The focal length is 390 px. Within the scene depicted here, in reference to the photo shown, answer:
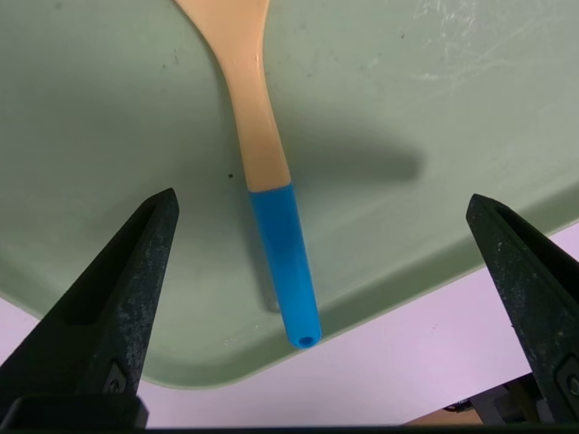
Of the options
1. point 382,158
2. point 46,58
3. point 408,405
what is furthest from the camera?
point 408,405

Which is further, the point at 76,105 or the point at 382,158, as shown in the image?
the point at 382,158

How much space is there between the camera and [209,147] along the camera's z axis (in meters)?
0.122

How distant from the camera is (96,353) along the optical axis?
2.72 inches

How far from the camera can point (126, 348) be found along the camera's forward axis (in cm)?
8.2

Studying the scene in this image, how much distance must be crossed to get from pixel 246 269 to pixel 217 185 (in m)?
0.040

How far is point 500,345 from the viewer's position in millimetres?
214

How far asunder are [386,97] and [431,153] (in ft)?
0.092

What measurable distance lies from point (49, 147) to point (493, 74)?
0.450 ft

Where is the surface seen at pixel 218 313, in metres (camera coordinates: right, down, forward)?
(-0.030, 0.041, 0.167)

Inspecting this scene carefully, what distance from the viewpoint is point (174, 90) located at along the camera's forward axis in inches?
4.37

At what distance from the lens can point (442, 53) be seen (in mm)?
114

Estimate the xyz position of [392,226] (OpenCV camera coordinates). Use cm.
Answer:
(4.0, 0.4, 15.0)

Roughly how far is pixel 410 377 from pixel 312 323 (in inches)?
4.20

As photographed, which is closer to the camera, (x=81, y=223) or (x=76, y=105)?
(x=76, y=105)

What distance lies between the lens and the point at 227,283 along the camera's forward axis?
0.516 feet

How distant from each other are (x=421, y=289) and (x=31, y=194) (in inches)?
5.90

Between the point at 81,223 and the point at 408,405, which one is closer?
the point at 81,223

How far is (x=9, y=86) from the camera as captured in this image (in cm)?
10.5

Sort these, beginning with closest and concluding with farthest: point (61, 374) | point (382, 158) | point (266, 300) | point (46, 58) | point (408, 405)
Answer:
point (61, 374), point (46, 58), point (382, 158), point (266, 300), point (408, 405)

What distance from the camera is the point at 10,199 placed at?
0.407 ft

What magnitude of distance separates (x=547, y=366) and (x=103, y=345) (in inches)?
3.66

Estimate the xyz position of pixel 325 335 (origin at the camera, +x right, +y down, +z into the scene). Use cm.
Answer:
(1.6, 5.2, 17.1)
